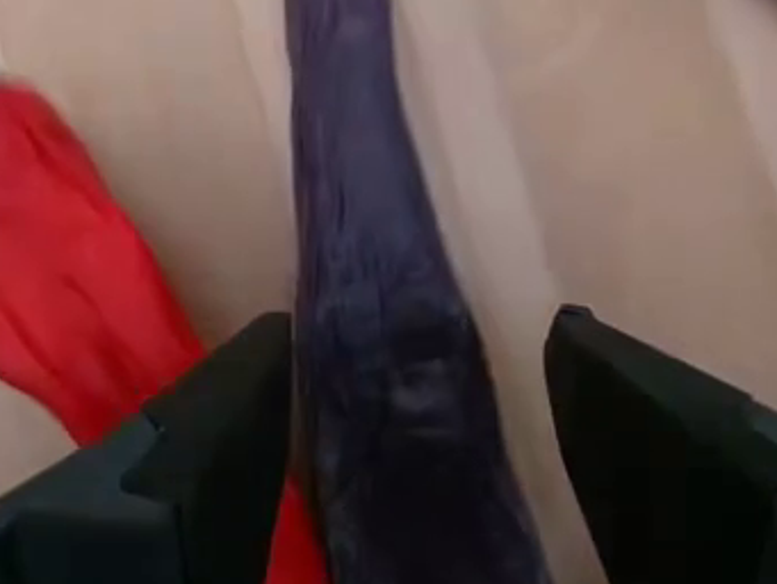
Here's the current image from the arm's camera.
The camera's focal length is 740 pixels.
1. The purple vegetable near (370, 304) closer than 0.021 metres to the fingertips?
Options: No | Yes
Yes
